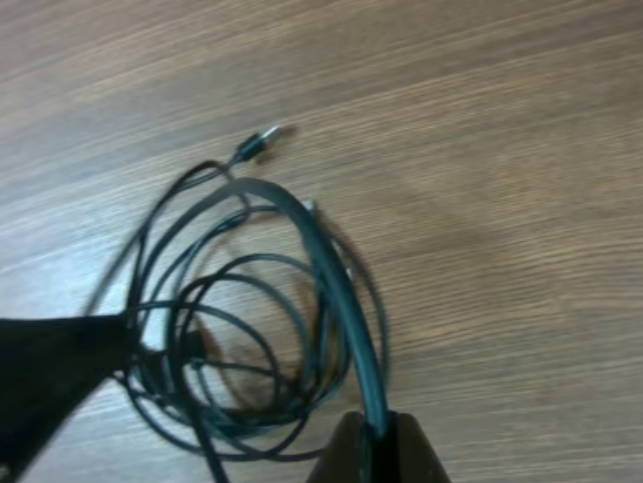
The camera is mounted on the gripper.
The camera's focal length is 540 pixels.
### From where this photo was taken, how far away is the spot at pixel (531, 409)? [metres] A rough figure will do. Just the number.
0.27

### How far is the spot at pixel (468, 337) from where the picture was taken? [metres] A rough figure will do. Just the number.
0.28

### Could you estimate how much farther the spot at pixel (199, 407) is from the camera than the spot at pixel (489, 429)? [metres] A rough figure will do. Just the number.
0.05

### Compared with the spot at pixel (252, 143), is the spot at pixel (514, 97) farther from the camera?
No

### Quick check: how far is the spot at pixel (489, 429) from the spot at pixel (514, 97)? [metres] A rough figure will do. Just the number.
0.18

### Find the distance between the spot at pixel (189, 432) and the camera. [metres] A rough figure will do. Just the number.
0.32

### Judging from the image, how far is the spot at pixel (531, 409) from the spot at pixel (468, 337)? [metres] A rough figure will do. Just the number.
0.05

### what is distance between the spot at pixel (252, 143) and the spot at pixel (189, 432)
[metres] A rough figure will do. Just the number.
0.18

